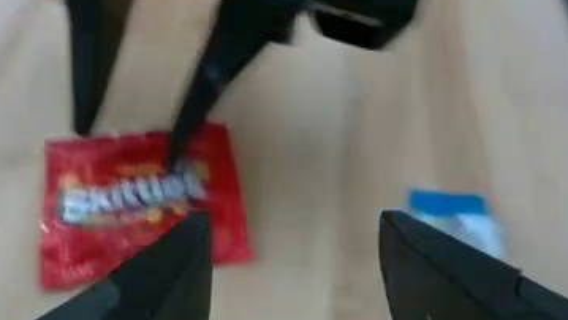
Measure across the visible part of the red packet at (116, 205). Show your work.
Actual size ≈ 8.4 cm
Edges: (42, 217), (239, 186)
Apparent size = √((239 - 42)² + (217 - 186)²) = 199 px
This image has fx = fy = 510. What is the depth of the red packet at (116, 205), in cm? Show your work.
Depth = focal length × actual size / apparent size = 510 × 8.4 / 199 = 21.5 cm
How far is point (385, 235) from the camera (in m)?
0.10
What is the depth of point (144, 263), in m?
0.08
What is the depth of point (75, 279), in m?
0.20
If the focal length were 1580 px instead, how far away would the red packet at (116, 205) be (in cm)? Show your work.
Depth = focal length × actual size / apparent size = 1580 × 8.4 / 199 = 66.7 cm
